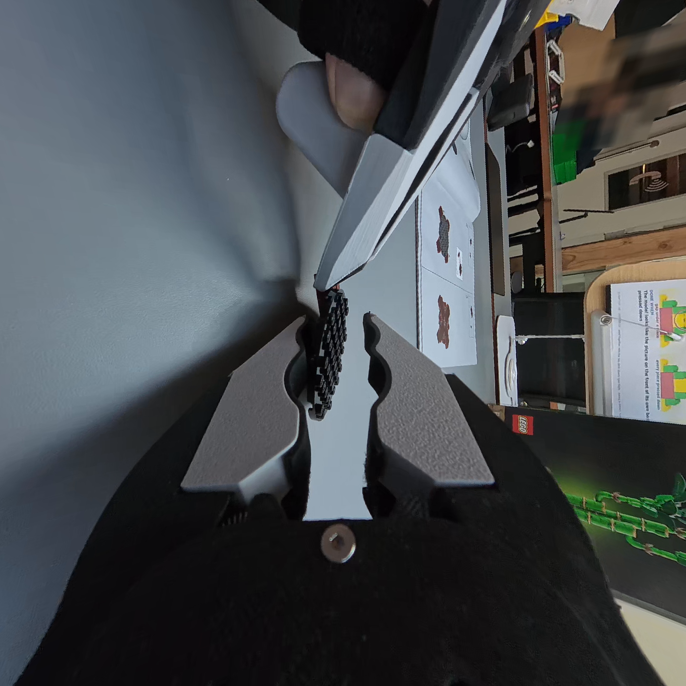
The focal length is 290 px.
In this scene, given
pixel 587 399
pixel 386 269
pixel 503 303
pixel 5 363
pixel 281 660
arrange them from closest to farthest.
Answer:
pixel 281 660 < pixel 5 363 < pixel 386 269 < pixel 587 399 < pixel 503 303

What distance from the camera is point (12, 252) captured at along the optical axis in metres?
0.075

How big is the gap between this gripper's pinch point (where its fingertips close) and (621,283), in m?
0.456

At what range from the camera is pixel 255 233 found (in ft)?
0.435

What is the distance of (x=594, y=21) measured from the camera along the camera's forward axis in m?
0.304

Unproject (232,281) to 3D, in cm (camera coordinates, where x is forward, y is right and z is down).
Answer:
(12.3, -4.7, -2.6)

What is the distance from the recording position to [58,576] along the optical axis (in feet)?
0.264

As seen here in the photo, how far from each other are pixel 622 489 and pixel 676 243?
259.6 centimetres

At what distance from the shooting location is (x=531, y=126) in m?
1.481

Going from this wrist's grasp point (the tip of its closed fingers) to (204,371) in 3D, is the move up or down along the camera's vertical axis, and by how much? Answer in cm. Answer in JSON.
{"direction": "down", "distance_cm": 2.4}

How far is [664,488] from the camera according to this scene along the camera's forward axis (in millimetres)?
307

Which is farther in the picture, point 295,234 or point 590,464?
point 590,464

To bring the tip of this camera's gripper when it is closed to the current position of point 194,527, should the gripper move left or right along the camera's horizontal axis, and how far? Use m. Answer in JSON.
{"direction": "left", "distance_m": 0.027}

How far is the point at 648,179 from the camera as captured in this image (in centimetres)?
324.0

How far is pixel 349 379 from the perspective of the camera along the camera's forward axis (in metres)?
0.183

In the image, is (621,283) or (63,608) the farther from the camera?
(621,283)

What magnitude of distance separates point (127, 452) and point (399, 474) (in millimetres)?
87

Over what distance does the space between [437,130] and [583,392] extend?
1381 millimetres

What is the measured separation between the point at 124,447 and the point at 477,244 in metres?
0.455

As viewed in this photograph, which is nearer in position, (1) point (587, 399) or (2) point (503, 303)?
(1) point (587, 399)

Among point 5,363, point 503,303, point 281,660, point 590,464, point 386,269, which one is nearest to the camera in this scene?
point 281,660

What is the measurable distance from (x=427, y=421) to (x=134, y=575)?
0.223 ft

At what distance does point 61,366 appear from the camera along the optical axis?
0.082m

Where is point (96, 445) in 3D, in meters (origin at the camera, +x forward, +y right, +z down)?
(0.087, -0.075, 0.031)

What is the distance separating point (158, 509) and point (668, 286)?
1.913 feet

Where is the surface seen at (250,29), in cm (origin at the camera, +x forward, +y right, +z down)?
(13.3, -4.3, -14.5)

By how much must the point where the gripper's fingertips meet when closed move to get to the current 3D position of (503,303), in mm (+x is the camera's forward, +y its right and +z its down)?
(406, 314, -63)
